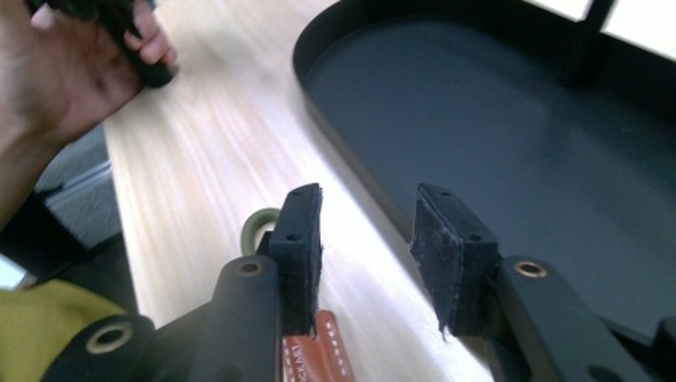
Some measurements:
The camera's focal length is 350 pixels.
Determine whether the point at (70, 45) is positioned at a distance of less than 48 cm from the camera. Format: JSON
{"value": true}
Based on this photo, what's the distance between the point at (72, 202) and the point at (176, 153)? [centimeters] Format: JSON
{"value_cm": 122.0}
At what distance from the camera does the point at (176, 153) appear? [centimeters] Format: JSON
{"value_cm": 23.5}
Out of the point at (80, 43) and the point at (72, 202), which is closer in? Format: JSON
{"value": "point at (80, 43)"}
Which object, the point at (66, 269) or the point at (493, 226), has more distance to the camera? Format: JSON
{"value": "point at (66, 269)"}
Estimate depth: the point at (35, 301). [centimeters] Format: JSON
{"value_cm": 23.6}
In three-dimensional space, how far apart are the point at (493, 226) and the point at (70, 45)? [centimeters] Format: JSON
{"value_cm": 29.8}
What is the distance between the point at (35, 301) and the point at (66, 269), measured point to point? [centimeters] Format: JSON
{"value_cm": 10.1}
